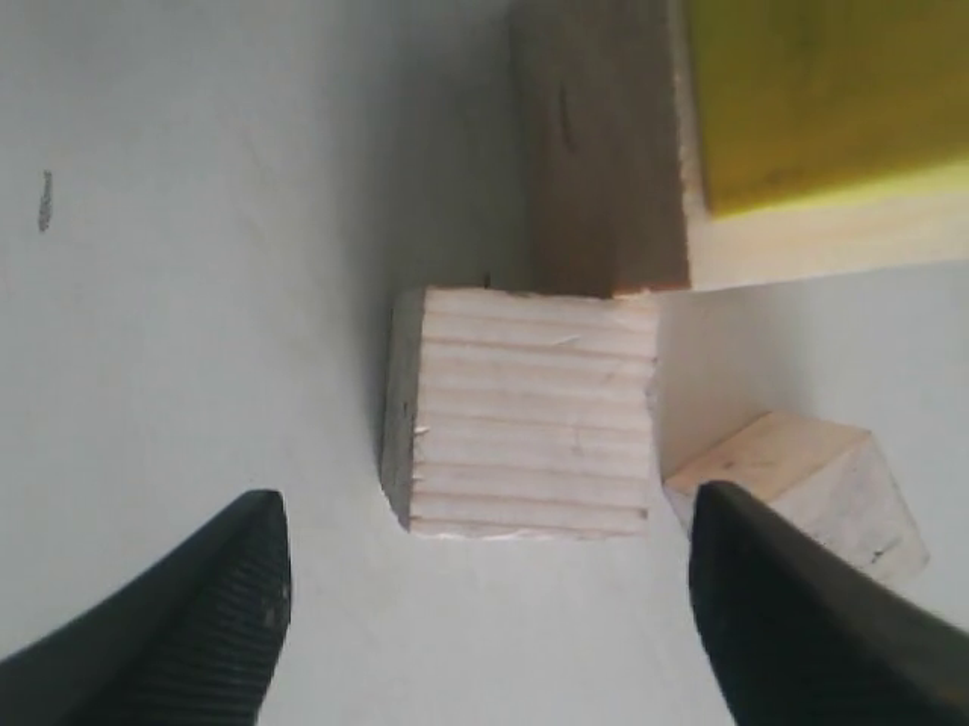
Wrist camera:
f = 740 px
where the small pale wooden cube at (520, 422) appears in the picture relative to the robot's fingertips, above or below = above
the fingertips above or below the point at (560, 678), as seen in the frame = above
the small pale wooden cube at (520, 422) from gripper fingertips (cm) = 3
